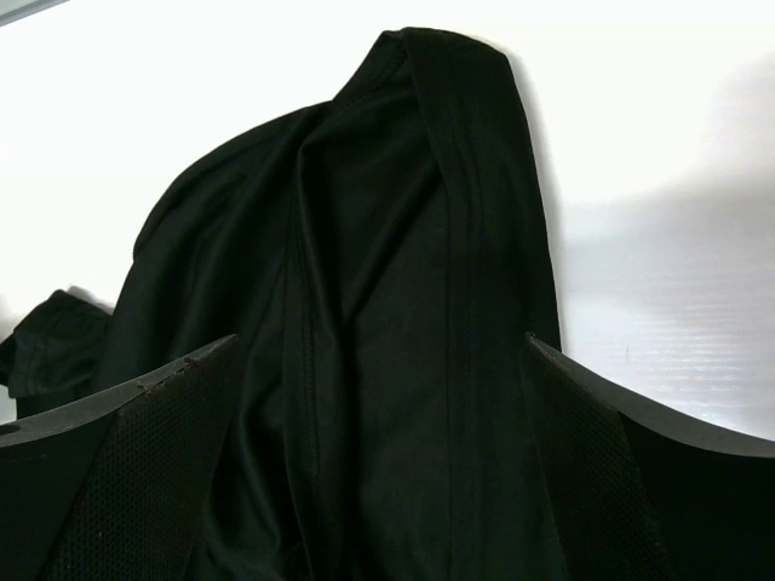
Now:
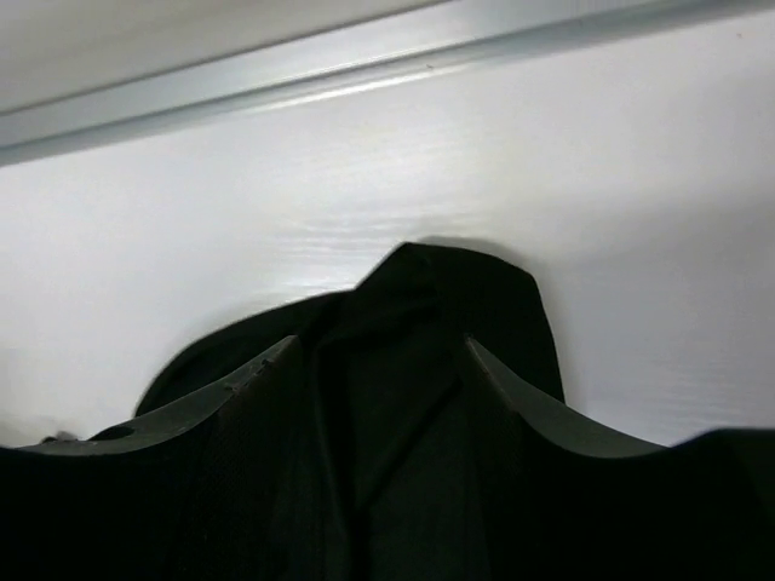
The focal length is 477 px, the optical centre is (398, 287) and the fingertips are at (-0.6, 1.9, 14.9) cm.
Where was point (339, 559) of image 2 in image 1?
[329, 366]
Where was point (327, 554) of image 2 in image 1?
[318, 363]
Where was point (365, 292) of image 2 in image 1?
[343, 93]
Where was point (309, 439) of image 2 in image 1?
[297, 251]
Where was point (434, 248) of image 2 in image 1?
[413, 36]
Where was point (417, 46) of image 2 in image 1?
out of view
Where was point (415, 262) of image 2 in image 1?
[395, 53]
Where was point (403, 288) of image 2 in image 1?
[383, 82]
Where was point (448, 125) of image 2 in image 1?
out of view
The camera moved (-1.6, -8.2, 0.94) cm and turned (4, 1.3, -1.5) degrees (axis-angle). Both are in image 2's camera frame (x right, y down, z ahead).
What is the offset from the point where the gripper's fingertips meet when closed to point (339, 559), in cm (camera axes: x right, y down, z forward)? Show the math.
Match in image 1: (329, 366)
Lens distortion: small
Without the rotation = (329, 366) rotated by (-4, -1.3, 1.5) degrees = (314, 399)
Disparity in y = 399 - 559 = -160 px
Pixels from centre = 399 - 287 = 112 px
Depth = (focal length * move down - pixels from centre * move ahead) / disparity = (477 * (-8.2) - 112 * 0.94) / (-160) = (-3911.4 - 105.28) / (-160) = -4016.68 / (-160) = 25.1 cm
Right of the camera ~ -3.1 cm
Down from the camera ~ 14.5 cm
Offset = (right, down, depth) - fingertips = (-3.1, 14.5, 25.1) - (-0.6, 1.9, 14.9) = (-2.5, 12.6, 10.2) cm
Between the fingers? no
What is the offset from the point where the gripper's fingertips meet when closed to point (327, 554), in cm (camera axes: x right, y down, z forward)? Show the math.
Match in image 1: (318, 363)
Lens distortion: small
Without the rotation = (318, 363) rotated by (-4, -1.3, 1.5) degrees = (303, 396)
Disparity in y = 396 - 554 = -158 px
Pixels from centre = 396 - 287 = 109 px
Depth = (focal length * move down - pixels from centre * move ahead) / disparity = (477 * (-8.2) - 109 * 0.94) / (-158) = (-3911.4 - 102.46) / (-158) = -4013.86 / (-158) = 25.4 cm
Right of the camera ~ -3.8 cm
Down from the camera ~ 14.4 cm
Offset = (right, down, depth) - fingertips = (-3.8, 14.4, 25.4) - (-0.6, 1.9, 14.9) = (-3.2, 12.5, 10.5) cm
Between the fingers? no
